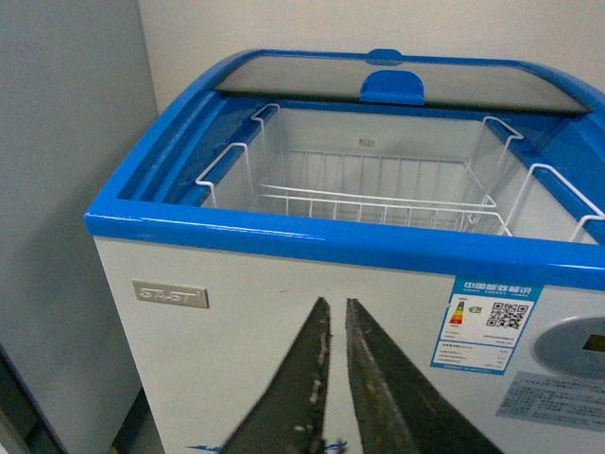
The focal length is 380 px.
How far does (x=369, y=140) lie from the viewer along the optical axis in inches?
30.55

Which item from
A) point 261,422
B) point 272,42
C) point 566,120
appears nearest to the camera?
point 261,422

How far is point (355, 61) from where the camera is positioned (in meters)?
0.69

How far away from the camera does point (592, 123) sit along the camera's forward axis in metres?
0.45

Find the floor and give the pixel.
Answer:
[145, 430]

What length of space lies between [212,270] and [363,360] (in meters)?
0.26

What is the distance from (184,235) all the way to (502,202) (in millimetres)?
486

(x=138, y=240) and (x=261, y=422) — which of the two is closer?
(x=261, y=422)

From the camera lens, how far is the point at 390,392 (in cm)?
6.7

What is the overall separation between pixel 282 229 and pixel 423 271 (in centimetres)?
11.3

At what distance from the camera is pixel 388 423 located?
6.6cm

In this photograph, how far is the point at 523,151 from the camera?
1.784 ft

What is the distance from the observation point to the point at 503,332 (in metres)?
0.31

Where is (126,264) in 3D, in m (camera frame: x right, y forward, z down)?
(-0.158, 0.336, 0.028)

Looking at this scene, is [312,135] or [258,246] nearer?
[258,246]

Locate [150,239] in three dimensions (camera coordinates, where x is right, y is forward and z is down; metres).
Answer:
(-0.126, 0.313, 0.006)

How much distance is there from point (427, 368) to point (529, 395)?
0.10 m

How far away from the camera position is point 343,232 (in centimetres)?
29.2

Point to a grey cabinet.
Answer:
(57, 189)
